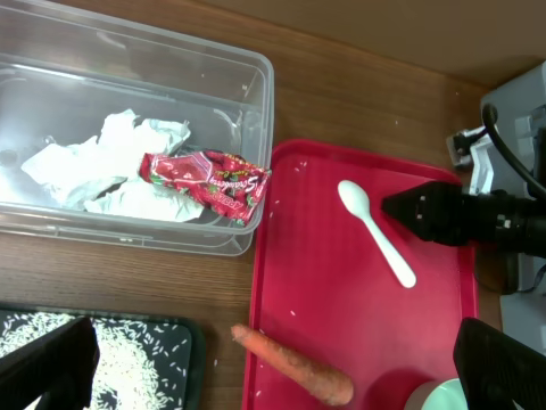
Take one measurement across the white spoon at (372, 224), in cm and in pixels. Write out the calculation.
Real size: about 16.1 cm
Opposite edges: (343, 181), (413, 286)
Size in the image = sqrt((413 - 343)^2 + (286 - 181)^2) = 126 px
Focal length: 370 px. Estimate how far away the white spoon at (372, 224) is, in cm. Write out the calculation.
Depth = focal length * real size / size in the image = 370 * 16.1 / 126 = 47.3 cm
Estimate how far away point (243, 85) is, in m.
0.41
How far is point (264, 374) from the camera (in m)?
0.40
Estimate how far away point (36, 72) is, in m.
0.40
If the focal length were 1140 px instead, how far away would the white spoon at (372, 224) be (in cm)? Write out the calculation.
Depth = focal length * real size / size in the image = 1140 * 16.1 / 126 = 145.7 cm
